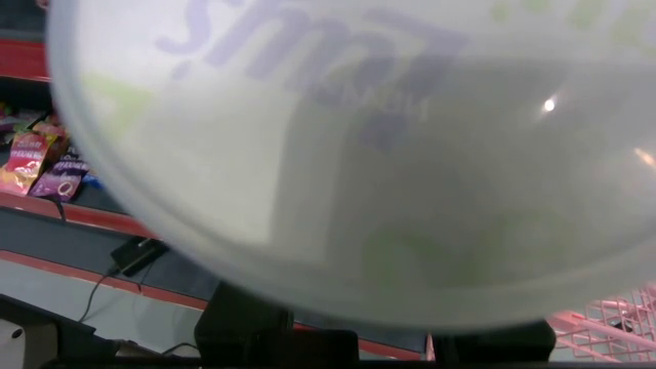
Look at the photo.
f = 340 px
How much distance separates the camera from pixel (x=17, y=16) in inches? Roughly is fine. 15 in
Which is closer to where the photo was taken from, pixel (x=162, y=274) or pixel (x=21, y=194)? pixel (x=21, y=194)
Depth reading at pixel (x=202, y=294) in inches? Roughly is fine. 40 in
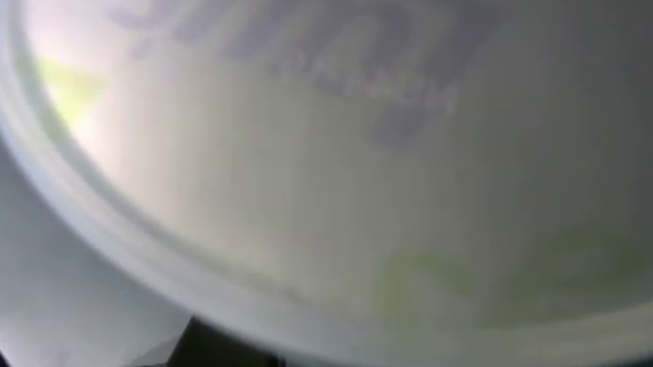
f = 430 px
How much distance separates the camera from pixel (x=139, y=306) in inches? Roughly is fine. 9 in
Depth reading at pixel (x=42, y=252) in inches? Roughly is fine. 10 in
